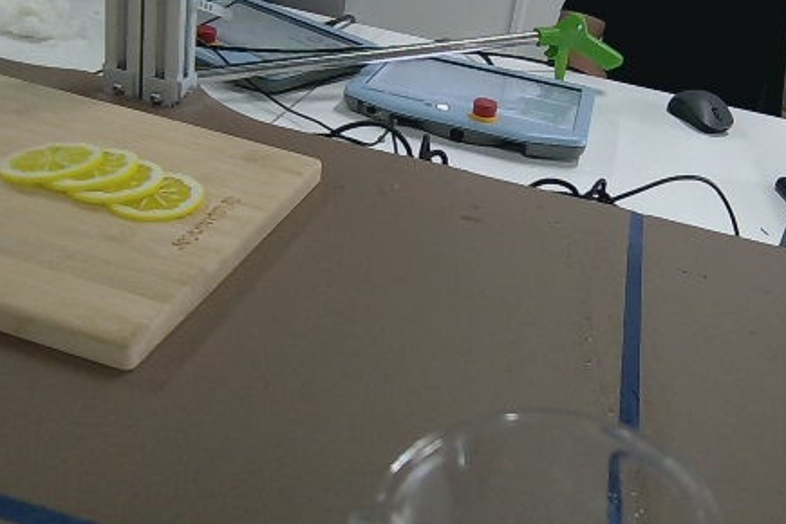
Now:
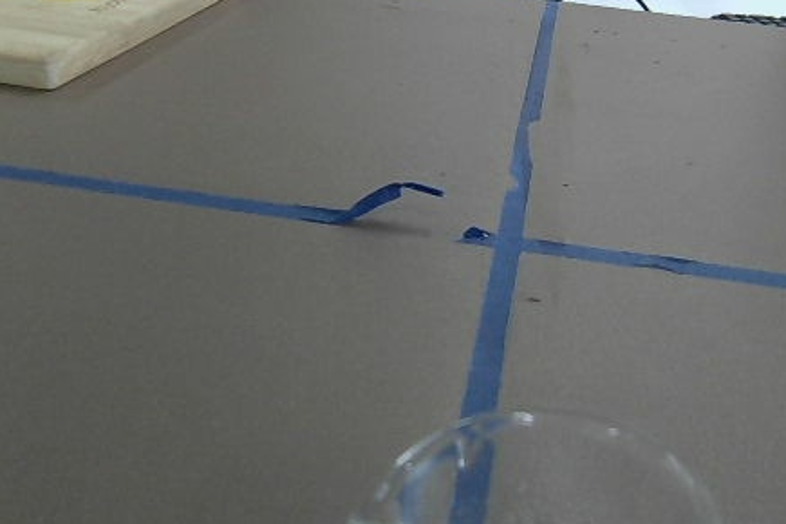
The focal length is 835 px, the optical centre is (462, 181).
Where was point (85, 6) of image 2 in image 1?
[167, 236]
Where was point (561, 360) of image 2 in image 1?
out of view
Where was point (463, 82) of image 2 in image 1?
[553, 363]
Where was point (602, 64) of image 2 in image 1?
[694, 332]
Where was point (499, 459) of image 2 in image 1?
out of view
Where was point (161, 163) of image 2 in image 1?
[246, 516]
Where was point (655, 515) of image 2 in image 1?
out of view
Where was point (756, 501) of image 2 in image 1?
out of view
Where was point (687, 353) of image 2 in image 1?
out of view
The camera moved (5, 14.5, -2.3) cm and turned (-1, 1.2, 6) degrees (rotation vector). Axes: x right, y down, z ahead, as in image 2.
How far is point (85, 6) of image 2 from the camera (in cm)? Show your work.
Same point in image 1: (167, 236)
Lens distortion: small
Corrected for the turn = (167, 236) rotated by (1, -1.2, -6) degrees = (154, 253)
Shift in y = 253 - 6 = 247 px
Pixels from centre = 253 - 181 = 72 px
Depth = (focal length × move down - pixels from centre × move ahead) / shift = (835 × 14.5 - 72 × (-2.3)) / 247 = (12107.5 - (-165.6)) / 247 = 12273.1 / 247 = 49.7 cm
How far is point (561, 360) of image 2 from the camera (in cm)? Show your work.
Same point in image 1: out of view, so can't triangulate
Estimated depth ≈ 26.2 cm
